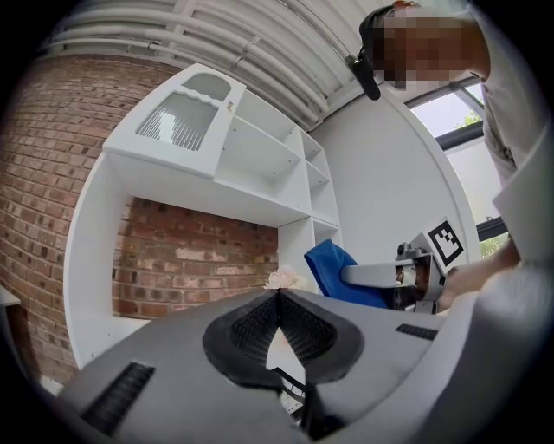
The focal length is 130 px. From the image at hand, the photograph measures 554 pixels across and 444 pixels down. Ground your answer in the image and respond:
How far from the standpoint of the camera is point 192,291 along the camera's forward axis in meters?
0.446

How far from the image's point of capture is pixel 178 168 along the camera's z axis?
256mm

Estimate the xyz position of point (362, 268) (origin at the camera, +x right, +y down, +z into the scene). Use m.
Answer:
(0.114, 0.062, 0.152)

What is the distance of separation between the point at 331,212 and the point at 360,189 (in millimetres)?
448

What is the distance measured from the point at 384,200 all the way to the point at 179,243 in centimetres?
126.5

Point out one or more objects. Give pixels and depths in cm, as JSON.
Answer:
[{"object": "cloth", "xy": [338, 270], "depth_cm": 16.8}]

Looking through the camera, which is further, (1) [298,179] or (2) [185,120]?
(1) [298,179]

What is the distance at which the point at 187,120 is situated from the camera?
28.2 cm

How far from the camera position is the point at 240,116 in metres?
0.648

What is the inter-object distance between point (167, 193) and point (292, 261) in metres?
0.564

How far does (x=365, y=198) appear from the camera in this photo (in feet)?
2.989

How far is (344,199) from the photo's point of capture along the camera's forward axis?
1.053 meters

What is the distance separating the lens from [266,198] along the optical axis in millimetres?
415

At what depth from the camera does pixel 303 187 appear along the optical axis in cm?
60.6

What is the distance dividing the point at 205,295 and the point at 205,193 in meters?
0.421

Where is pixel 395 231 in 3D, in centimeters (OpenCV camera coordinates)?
(80.4, 5.9, 71.1)

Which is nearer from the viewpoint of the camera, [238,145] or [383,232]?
[238,145]

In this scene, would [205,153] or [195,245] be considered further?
[195,245]
